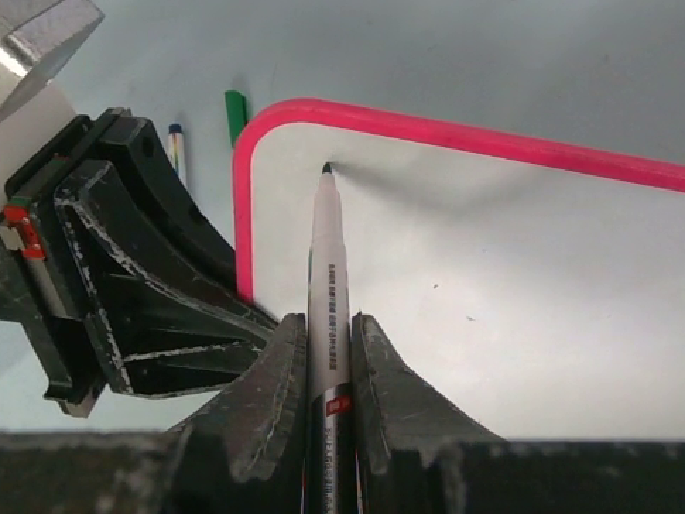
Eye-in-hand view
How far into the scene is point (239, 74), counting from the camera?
43.6 centimetres from the camera.
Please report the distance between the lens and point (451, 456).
I'd estimate 3.9 centimetres.
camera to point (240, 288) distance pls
22.9 centimetres, roughly.
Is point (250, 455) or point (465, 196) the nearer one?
It looks like point (250, 455) is nearer.
